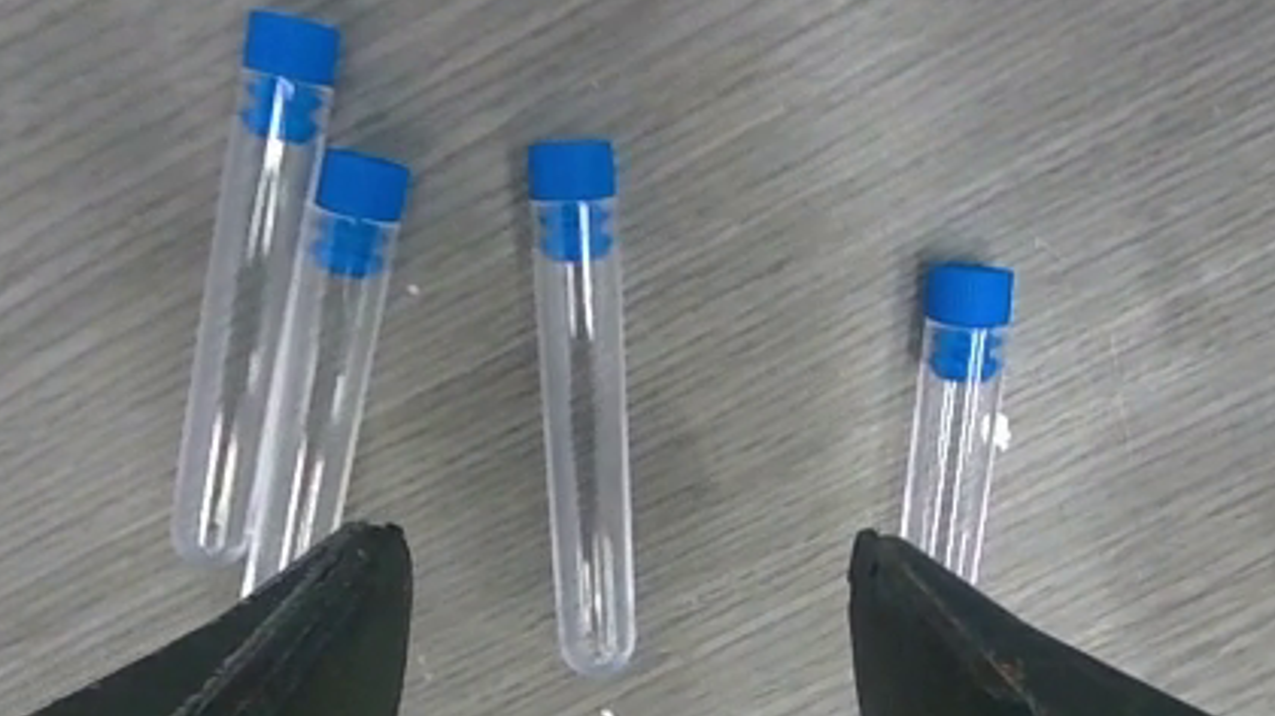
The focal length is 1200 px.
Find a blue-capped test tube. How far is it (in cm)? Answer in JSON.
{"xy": [572, 171], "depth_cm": 17.3}
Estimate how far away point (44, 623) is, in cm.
19.4
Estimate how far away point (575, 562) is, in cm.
19.5
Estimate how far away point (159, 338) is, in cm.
18.4
